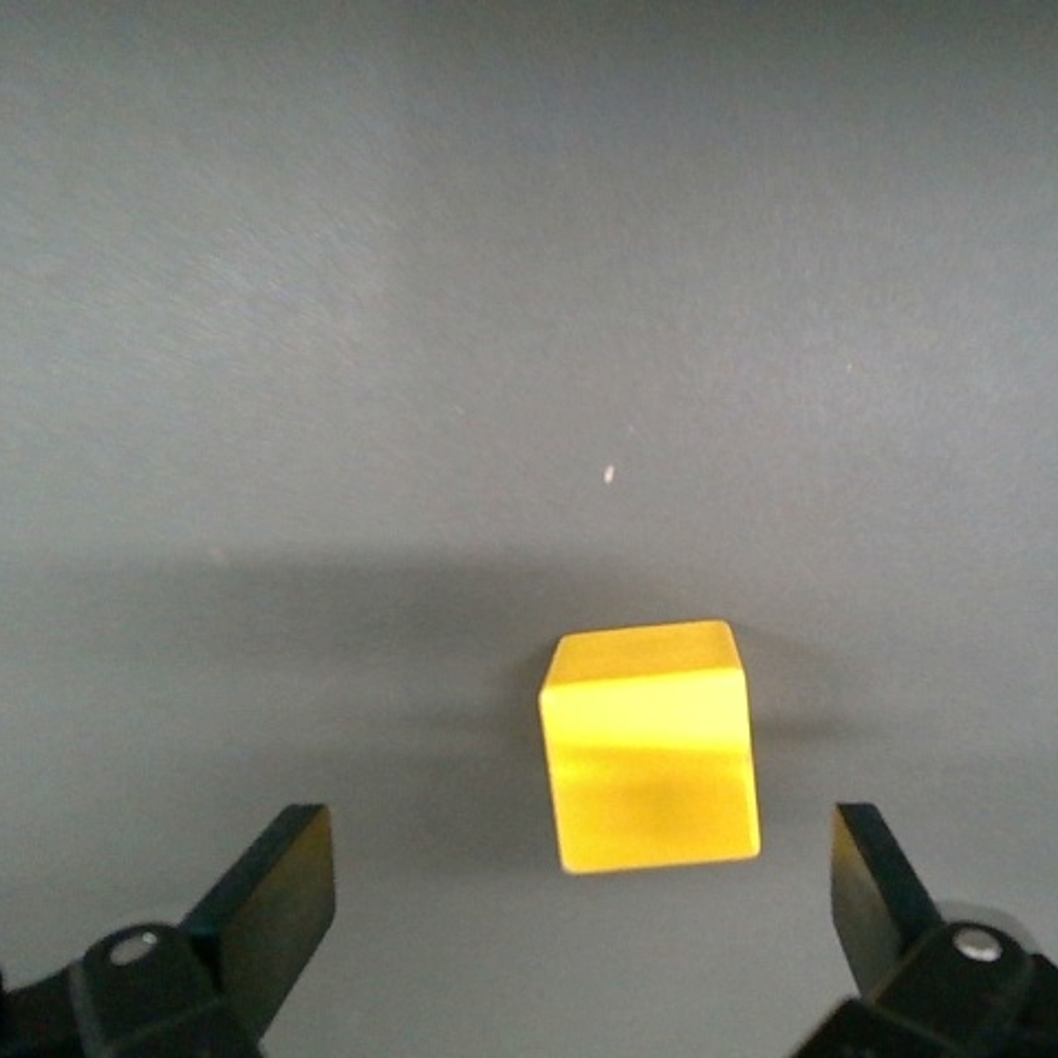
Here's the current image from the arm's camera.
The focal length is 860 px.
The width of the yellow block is 49mm.
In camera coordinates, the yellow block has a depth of 205mm.
